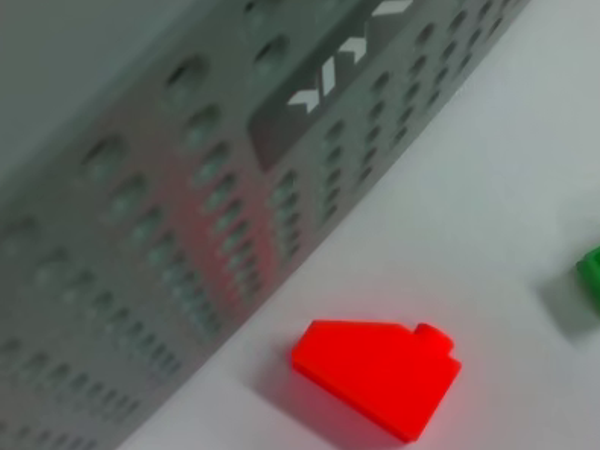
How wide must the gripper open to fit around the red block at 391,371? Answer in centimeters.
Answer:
2.0cm.
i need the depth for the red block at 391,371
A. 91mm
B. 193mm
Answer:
B
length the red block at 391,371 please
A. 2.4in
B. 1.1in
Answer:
B
